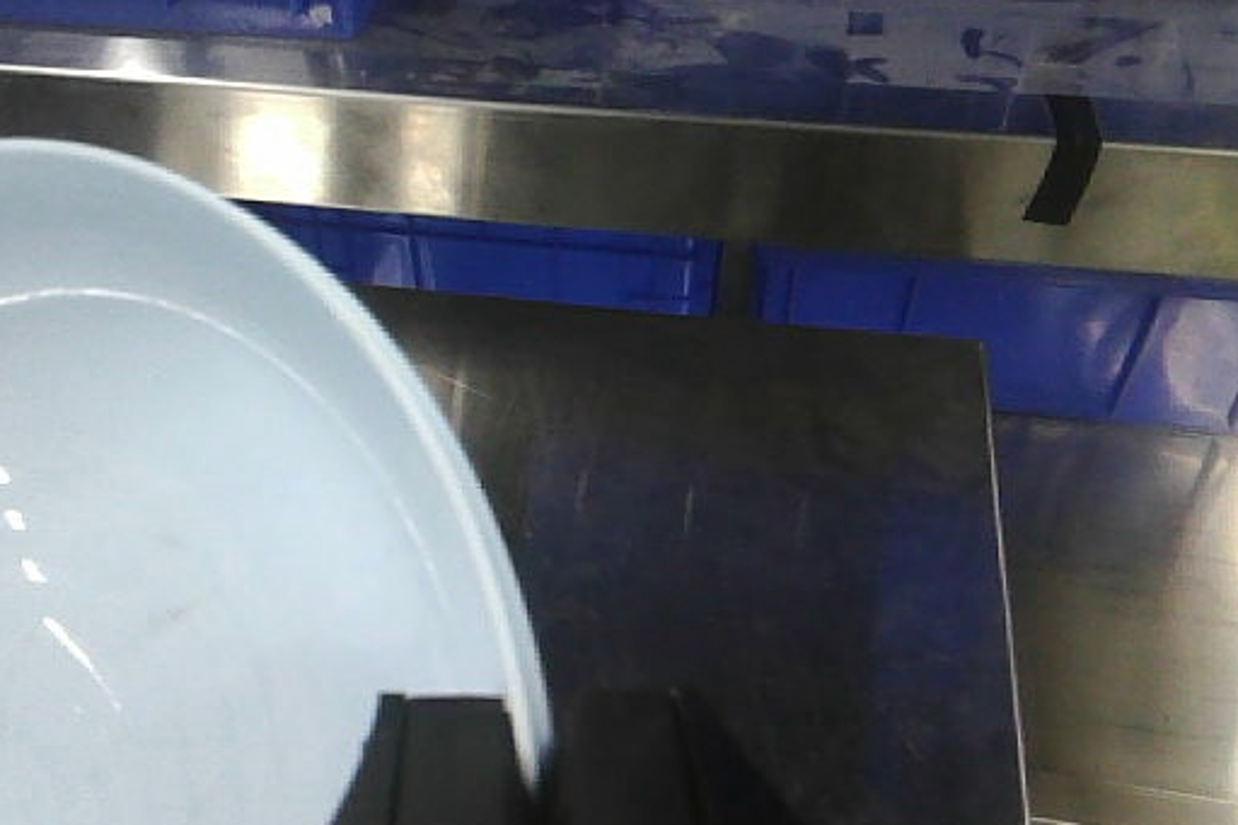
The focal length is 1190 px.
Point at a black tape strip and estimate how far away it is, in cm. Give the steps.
Location: (1062, 156)
Endpoints: (1053, 224), (1080, 98)
Span in pixels = √((1080 - 1053)² + (224 - 98)²) = 129 px
True span ≈ 5.6 cm
Distance = focal length × true span / span in pixels = 1190 × 5.6 / 129 = 51.7 cm
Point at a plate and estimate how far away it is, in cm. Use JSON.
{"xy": [51, 639], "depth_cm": 17.1}
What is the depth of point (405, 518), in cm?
14.7
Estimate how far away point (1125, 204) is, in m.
0.493
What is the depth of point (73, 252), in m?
0.165
